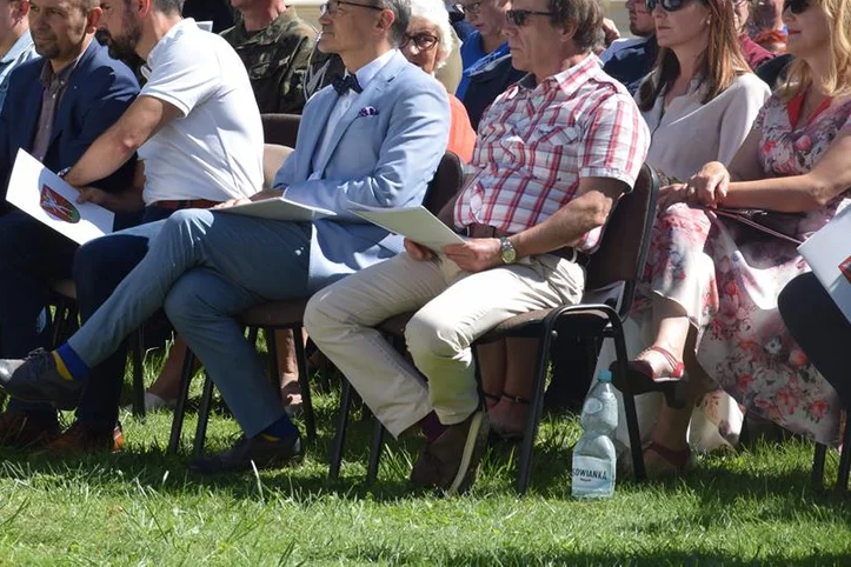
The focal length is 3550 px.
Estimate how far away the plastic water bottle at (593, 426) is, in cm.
1013.0
